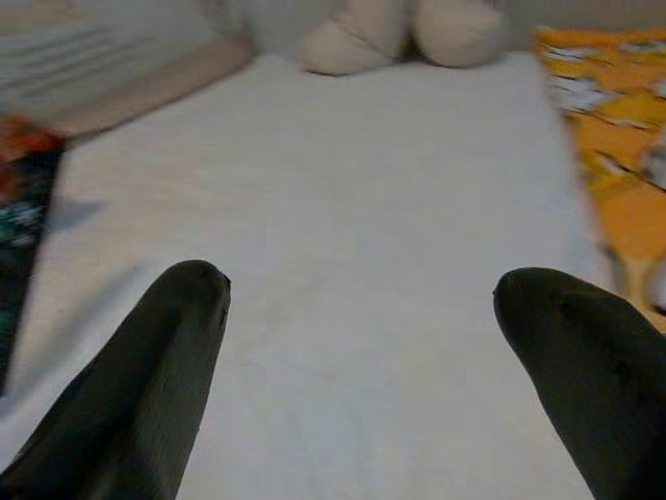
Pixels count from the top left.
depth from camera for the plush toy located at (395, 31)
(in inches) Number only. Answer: 37.0
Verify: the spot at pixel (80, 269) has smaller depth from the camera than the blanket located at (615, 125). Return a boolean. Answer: true
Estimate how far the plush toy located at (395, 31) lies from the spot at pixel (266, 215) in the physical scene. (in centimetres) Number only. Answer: 66.7
